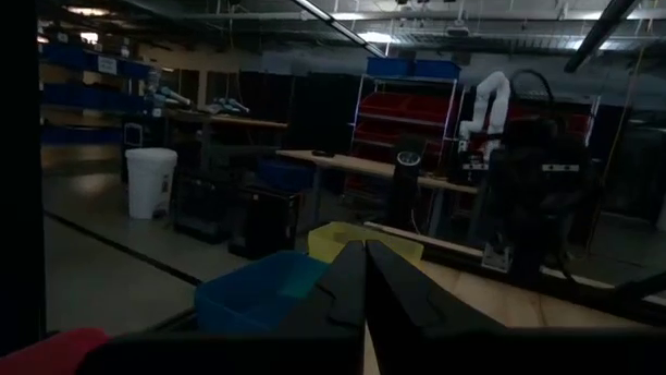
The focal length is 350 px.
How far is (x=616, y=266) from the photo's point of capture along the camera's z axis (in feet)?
10.265

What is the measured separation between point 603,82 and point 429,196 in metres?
2.574

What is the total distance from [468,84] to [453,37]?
77.7cm

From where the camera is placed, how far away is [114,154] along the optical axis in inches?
171.21

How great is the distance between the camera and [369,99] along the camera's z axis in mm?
4048

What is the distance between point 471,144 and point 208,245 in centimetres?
224.0

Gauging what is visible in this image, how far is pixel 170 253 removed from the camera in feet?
8.352

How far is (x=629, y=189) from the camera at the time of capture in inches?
161.19

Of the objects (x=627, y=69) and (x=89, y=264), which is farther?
(x=627, y=69)

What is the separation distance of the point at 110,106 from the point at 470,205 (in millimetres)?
4064

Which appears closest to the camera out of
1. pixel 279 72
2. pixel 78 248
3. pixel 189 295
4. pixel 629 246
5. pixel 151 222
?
pixel 189 295

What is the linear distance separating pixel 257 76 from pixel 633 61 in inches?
174.45

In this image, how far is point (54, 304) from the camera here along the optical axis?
1.752 m

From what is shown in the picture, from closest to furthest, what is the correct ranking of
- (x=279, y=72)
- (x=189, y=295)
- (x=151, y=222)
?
(x=189, y=295)
(x=151, y=222)
(x=279, y=72)

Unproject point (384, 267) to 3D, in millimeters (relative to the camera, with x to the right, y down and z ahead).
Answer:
(12, 19, 84)

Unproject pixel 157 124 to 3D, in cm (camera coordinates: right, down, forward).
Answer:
(-180.5, -64.2, 362.3)

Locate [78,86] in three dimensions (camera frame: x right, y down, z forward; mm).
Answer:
(-2790, -1105, 3859)

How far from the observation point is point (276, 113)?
4.573 meters

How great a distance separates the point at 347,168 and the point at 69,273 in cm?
215.1

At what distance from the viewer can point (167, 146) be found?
362.3cm

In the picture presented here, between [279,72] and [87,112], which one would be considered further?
[279,72]

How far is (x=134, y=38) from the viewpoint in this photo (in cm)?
489.1

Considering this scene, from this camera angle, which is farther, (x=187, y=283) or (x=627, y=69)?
(x=627, y=69)
